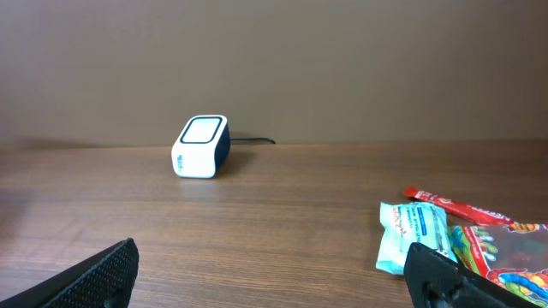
If I wanted my jaws lined up with the teal packet, how far would I slide sideways?
=> 17.1 centimetres right
How far does the TCP still need to travel forward to reach the level of the teal packet?
=> Approximately 19.9 centimetres
